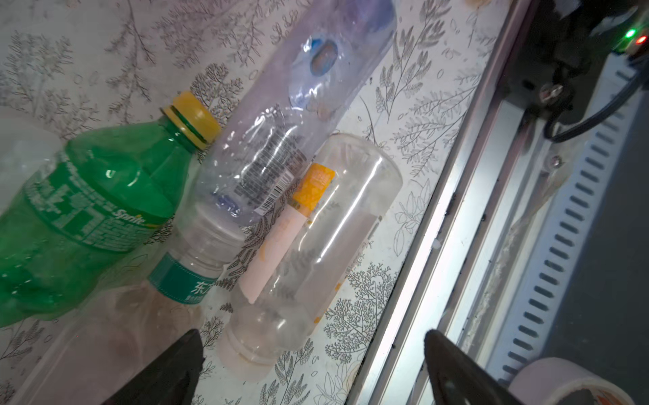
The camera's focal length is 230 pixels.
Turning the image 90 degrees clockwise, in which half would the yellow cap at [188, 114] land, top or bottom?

top

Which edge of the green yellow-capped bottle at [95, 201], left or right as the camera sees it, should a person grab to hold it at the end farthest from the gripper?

left

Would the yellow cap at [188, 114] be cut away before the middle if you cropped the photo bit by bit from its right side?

no

